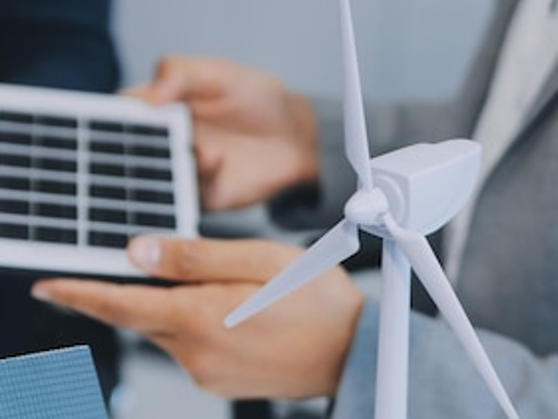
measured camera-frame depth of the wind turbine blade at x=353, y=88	110.0 centimeters
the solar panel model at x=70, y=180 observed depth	135.2 centimeters
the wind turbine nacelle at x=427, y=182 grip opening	3.3 centimeters
